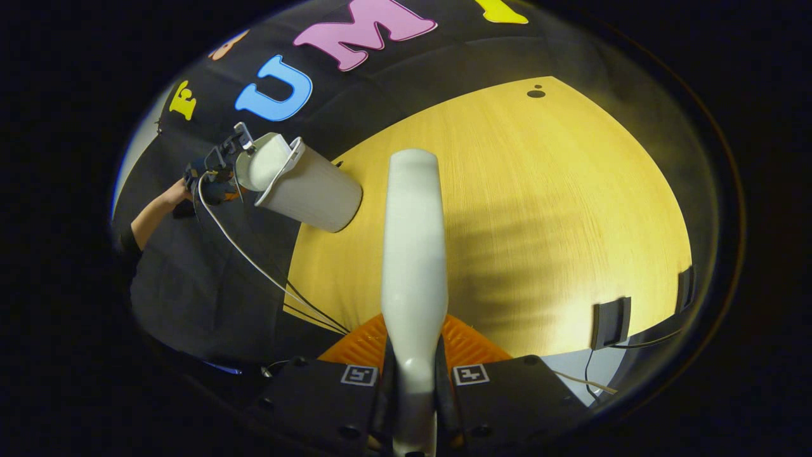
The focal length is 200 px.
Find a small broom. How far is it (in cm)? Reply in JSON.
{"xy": [412, 254], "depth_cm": 10.9}
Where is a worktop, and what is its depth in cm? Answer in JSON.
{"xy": [507, 209], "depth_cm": 29.8}
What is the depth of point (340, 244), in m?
0.547
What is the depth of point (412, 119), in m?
0.611
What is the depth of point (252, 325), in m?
0.649
